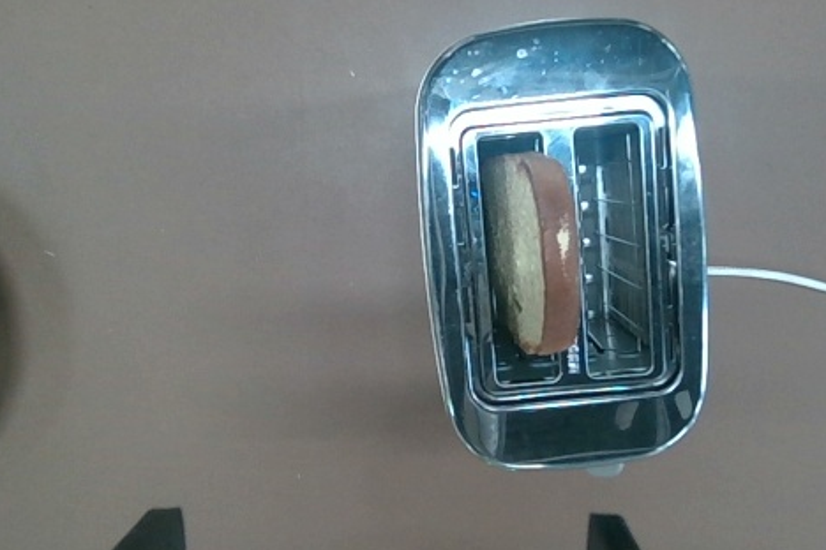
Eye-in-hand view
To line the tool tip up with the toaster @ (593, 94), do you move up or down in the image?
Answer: up
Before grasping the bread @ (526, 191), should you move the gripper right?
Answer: yes
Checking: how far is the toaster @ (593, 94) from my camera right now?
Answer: 36.0 cm
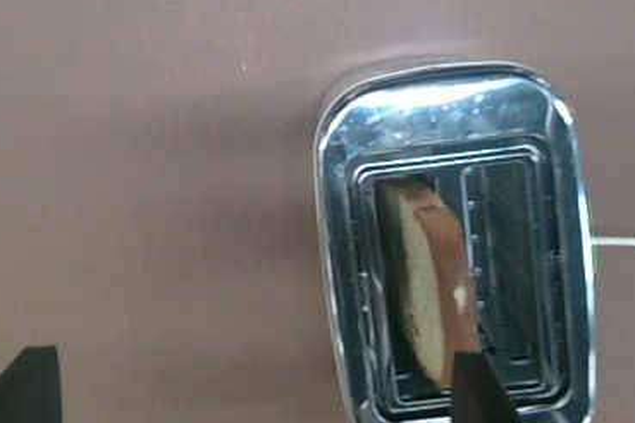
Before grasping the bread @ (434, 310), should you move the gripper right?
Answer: yes
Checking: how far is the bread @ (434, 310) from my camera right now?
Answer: 35.2 cm
